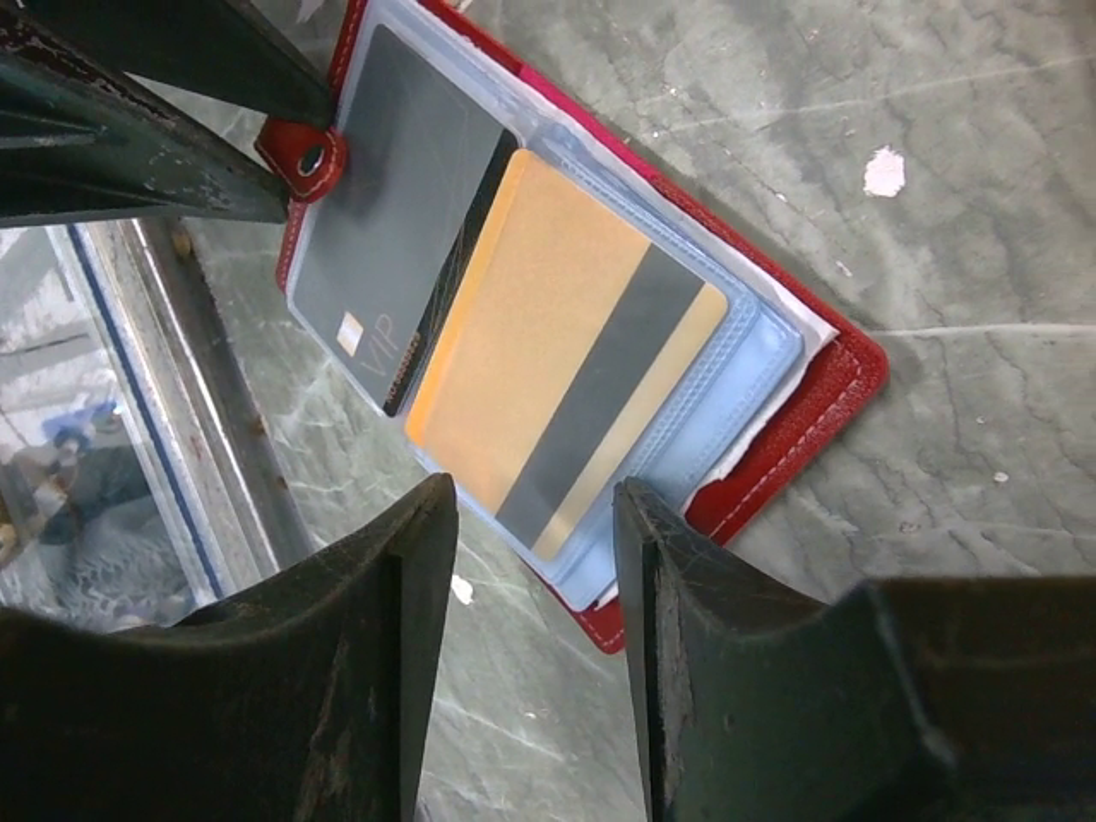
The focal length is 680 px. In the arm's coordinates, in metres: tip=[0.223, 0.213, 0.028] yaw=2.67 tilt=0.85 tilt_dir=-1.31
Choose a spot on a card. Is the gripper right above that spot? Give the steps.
Card: pixel (576, 326)
Where the gripper would land: (573, 468)
Offset right in the picture ≈ 0.001 m
Offset up in the picture ≈ 0.033 m
Picture right, in the arm's axes = (cos(yaw), sin(yaw)) = (cos(2.67), sin(2.67)) = (-0.891, 0.454)
Picture up, in the arm's axes = (-sin(yaw), cos(yaw)) = (-0.454, -0.891)
Move = offset right × picture right + offset up × picture up = 0.001 × (-0.891, 0.454) + 0.033 × (-0.454, -0.891) = (-0.016, -0.029) m
New position = tip + move = (0.223, 0.213) + (-0.016, -0.029) = (0.207, 0.184) m
Distance to move = √((-0.016)² + (-0.029)²) = 0.033 m
Lined up (within 0.02 m)? 0.033 ≥ 0.02, so no
